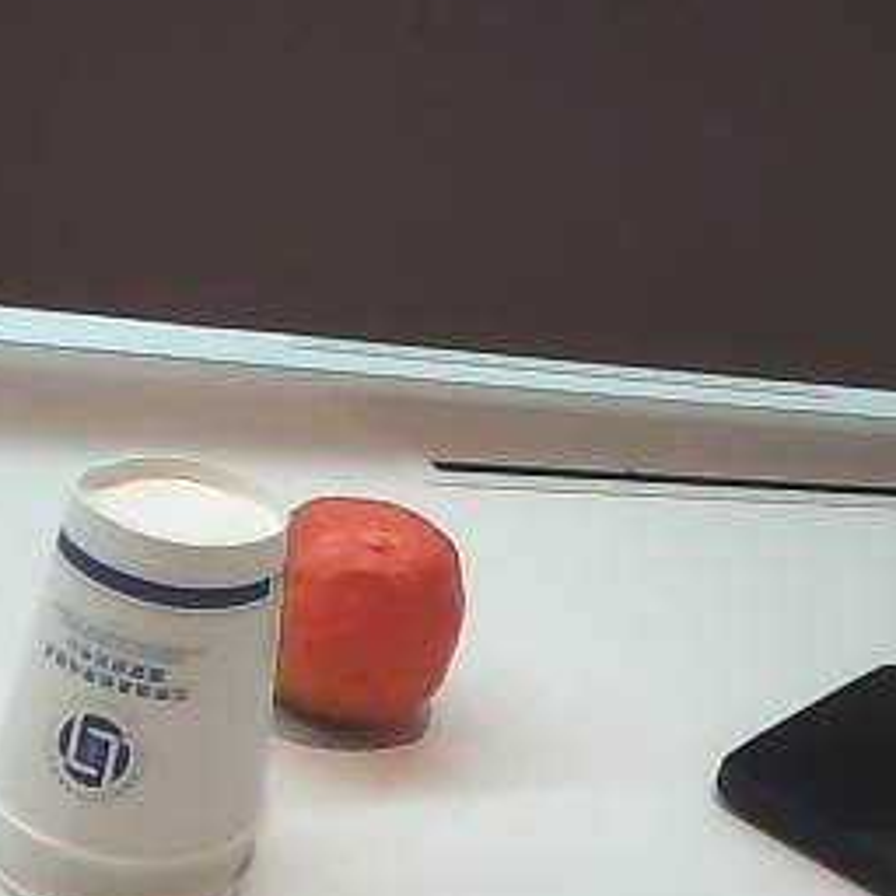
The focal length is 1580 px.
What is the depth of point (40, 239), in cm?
74.7
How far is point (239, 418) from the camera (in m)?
0.754
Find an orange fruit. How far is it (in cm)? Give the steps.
Pixel: (372, 572)
Opposite edges: (363, 727), (382, 500)
Apparent size = √((382 - 363)² + (727 - 500)²) = 228 px
Physical size ≈ 7.1 cm
Distance = focal length × physical size / apparent size = 1580 × 7.1 / 228 = 49.2 cm
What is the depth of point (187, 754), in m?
0.384
